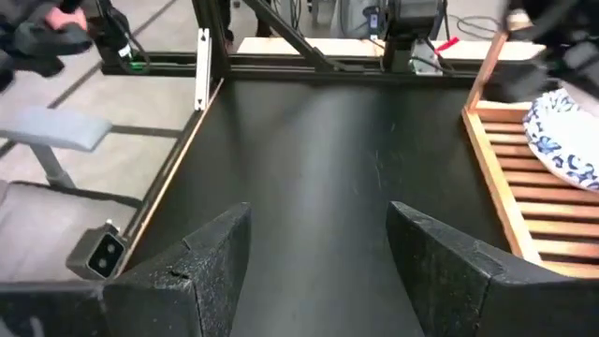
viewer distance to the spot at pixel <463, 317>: 67mm
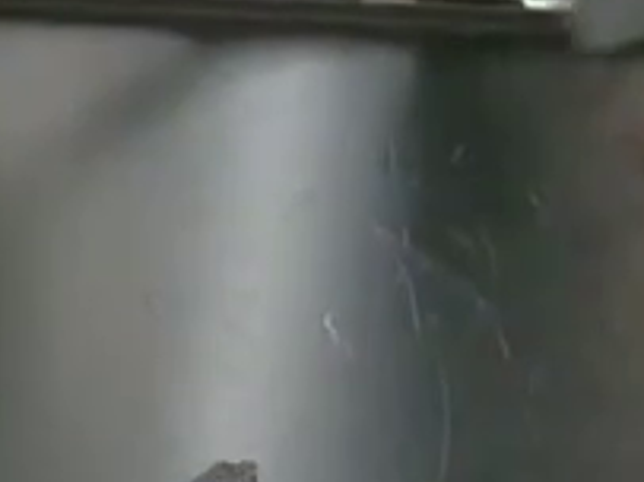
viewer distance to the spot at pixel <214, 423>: 385mm
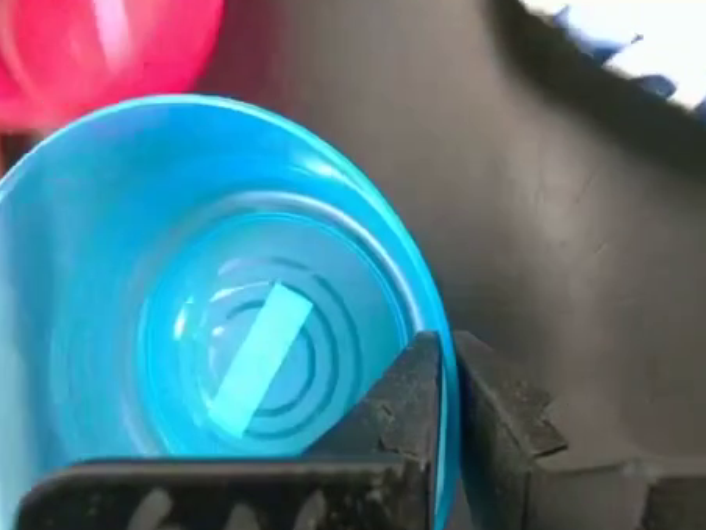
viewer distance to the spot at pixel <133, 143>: 125mm
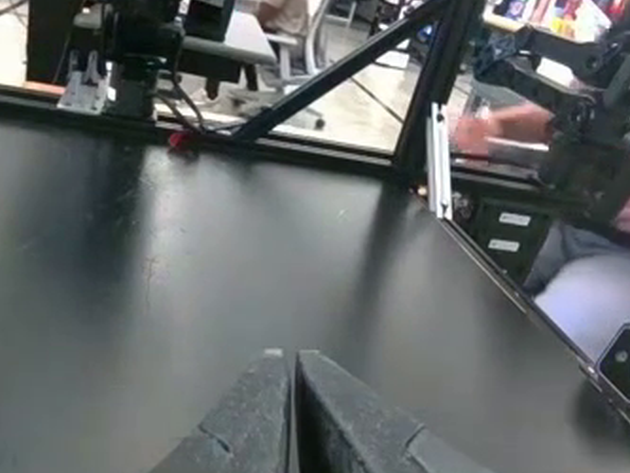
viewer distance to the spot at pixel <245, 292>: 474mm
